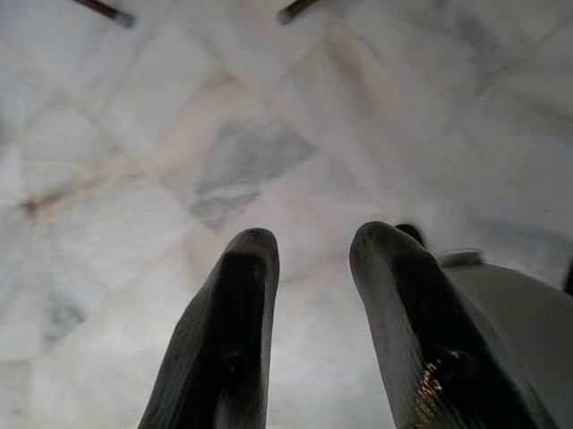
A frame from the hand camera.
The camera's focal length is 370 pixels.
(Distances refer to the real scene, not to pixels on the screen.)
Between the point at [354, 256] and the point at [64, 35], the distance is 38 in.
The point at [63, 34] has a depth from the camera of 32 in.
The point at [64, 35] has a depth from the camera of 32 in.
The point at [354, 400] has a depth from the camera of 24 in.
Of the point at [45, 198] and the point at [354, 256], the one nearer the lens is the point at [354, 256].
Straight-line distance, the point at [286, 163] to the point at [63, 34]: 24 in.
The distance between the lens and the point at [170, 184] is 27 in.
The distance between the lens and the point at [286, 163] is 26 in.
